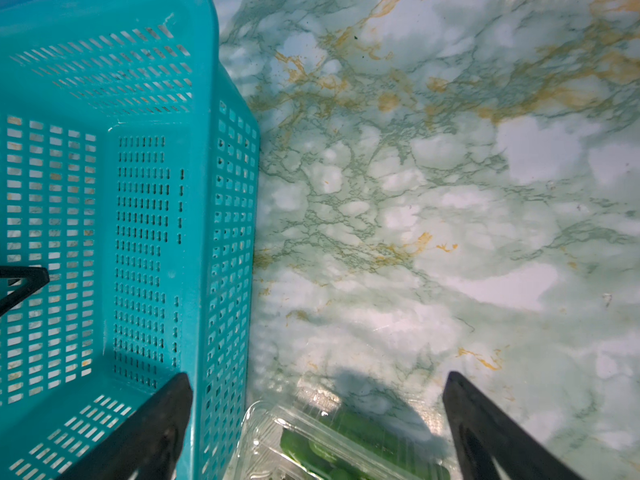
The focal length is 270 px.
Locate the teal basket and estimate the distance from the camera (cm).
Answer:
(227, 208), 17.2 cm

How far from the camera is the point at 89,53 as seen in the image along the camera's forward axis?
0.572ft

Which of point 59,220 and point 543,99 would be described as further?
point 59,220

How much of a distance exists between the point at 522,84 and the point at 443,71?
0.05 m

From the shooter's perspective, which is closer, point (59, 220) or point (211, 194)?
point (211, 194)

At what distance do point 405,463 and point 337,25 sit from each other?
0.31 metres

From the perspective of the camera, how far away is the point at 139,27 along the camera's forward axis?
15.2 centimetres

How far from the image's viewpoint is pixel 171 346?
267mm

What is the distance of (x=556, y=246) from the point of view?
0.18 meters

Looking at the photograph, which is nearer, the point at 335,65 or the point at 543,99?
the point at 543,99

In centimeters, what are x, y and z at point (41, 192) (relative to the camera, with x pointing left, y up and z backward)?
(26.1, 4.1, -23.8)

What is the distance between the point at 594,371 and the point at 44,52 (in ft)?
1.36

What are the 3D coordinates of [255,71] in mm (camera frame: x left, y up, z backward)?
(58, 140, -233)

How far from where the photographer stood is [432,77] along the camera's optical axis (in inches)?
7.70

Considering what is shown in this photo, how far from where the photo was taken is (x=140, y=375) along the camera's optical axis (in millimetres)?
281

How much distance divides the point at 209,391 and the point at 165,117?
0.739 feet

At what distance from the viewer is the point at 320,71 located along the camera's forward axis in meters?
0.22

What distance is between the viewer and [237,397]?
22.1 cm
